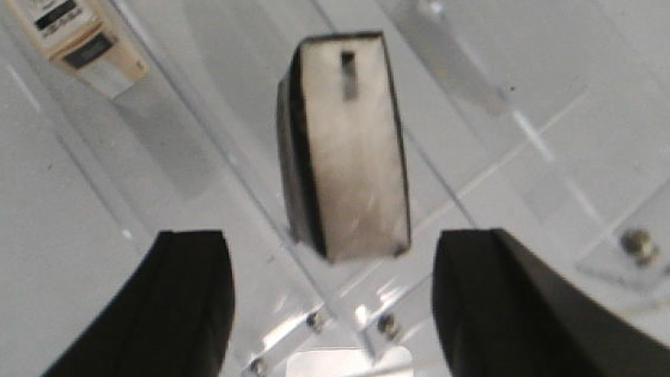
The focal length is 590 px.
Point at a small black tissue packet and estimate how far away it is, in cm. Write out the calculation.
Pixel: (340, 139)
Edges: (327, 36), (354, 258)
Span in the image = √((354 - 327)² + (258 - 36)²) = 224 px
Real span ≈ 5.5 cm
Depth = focal length · real span / span in the image = 590 · 5.5 / 224 = 14.5 cm
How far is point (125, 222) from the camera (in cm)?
28.2
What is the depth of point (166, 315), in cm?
8.7
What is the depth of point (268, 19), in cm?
30.2
